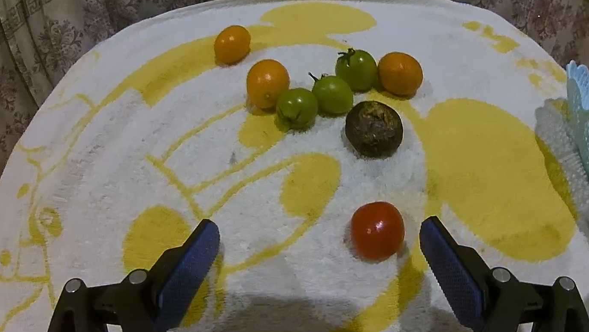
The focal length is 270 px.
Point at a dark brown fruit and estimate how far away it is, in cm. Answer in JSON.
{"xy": [373, 125], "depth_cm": 16.3}
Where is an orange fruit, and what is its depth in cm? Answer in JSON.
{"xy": [399, 69], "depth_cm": 19.9}
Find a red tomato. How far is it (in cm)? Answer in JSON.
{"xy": [377, 230], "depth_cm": 11.7}
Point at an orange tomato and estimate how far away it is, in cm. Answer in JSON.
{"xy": [232, 42], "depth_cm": 23.1}
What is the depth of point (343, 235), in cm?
13.7
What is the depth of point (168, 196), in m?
0.146
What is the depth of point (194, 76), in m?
0.228
